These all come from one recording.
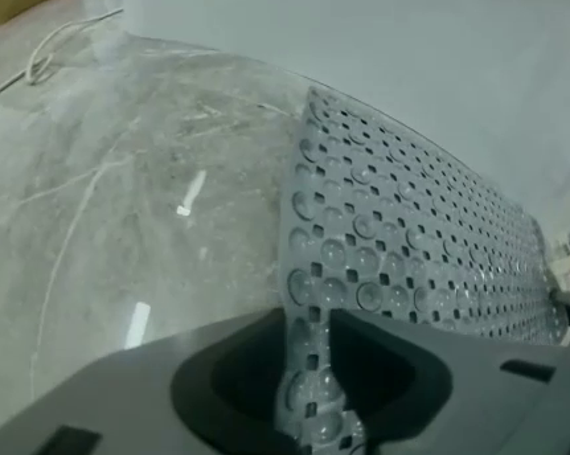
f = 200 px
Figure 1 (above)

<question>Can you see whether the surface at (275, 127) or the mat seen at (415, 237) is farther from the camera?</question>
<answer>the surface at (275, 127)</answer>
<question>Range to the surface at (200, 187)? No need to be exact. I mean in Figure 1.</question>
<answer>approximately 14 cm</answer>
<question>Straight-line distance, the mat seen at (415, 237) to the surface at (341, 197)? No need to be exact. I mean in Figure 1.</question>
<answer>approximately 7 cm</answer>
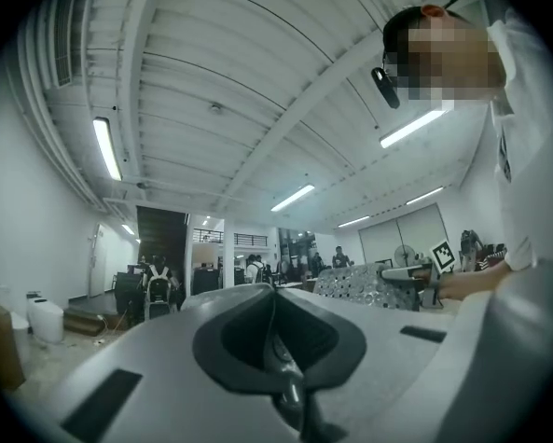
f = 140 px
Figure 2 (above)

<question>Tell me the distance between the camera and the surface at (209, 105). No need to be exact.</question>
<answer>approximately 120 cm</answer>
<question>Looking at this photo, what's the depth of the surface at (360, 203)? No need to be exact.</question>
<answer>approximately 409 cm</answer>
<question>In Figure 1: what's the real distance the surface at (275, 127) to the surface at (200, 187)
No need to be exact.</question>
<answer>approximately 10 cm</answer>
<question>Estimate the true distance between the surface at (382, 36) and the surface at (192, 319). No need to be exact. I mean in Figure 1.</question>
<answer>approximately 35 cm</answer>
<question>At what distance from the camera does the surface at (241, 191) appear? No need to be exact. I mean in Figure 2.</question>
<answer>approximately 301 cm</answer>
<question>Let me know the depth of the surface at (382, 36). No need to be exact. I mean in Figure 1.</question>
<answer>approximately 17 cm</answer>
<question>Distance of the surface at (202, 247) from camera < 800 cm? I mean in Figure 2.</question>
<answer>yes</answer>
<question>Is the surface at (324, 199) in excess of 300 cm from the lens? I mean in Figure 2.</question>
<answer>yes</answer>
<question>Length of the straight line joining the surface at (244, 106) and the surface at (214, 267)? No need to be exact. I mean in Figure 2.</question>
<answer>approximately 441 cm</answer>
